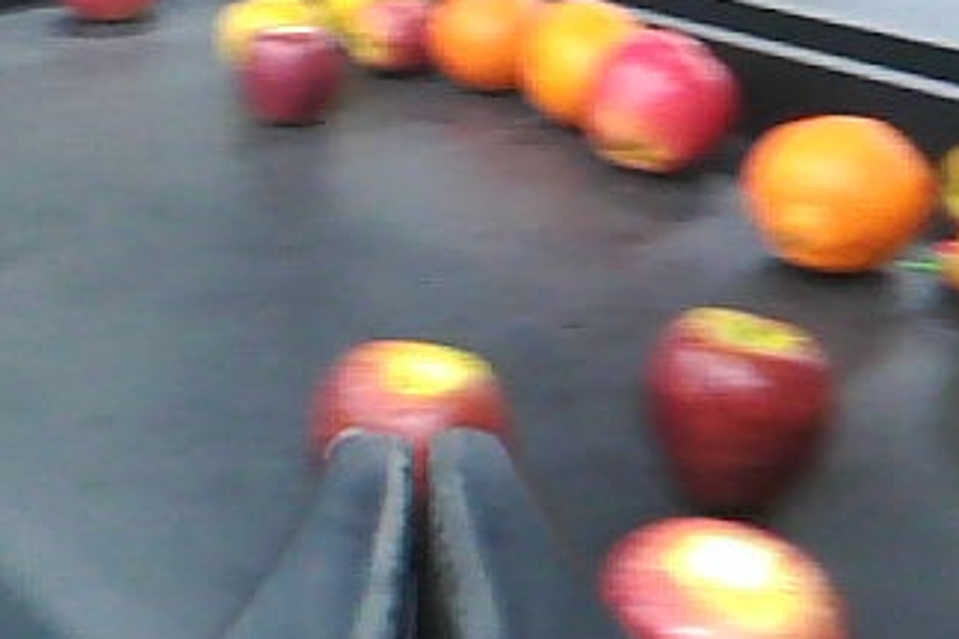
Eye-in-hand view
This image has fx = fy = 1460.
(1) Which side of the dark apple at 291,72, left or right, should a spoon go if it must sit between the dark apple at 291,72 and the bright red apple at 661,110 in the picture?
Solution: right
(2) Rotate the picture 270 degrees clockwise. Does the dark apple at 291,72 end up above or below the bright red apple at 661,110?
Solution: below
